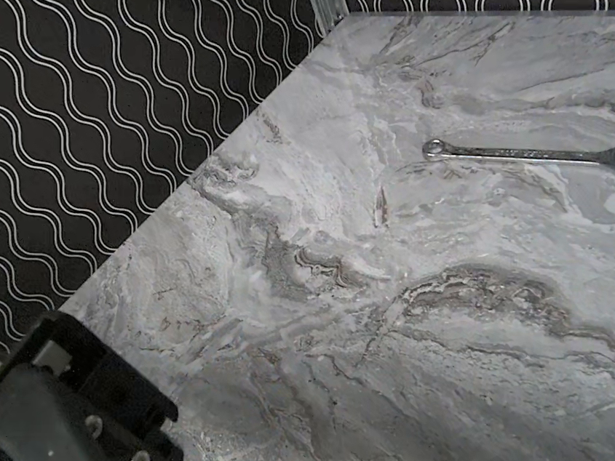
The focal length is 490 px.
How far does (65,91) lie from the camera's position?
0.59 m

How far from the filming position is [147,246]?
0.59 metres

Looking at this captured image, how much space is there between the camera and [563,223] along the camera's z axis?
0.41 m

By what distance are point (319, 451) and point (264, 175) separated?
13.28 inches

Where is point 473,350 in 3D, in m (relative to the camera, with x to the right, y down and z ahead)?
(0.117, 0.083, 0.367)

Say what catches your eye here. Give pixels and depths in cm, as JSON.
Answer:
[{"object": "wrench", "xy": [536, 156], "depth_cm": 47.0}]

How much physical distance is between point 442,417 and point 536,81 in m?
0.35

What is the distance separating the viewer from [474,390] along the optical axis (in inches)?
13.64

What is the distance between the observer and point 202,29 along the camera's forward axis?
0.70 metres

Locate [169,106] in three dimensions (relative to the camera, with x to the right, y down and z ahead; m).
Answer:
(-0.201, -0.164, 0.696)

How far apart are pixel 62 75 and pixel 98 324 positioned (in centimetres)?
28.9

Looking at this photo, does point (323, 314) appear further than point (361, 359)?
Yes

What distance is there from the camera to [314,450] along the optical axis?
352mm

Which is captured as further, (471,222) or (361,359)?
(471,222)

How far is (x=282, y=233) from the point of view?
0.52m

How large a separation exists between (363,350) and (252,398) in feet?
0.33

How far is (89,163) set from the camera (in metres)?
0.63

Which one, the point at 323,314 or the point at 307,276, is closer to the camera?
the point at 323,314
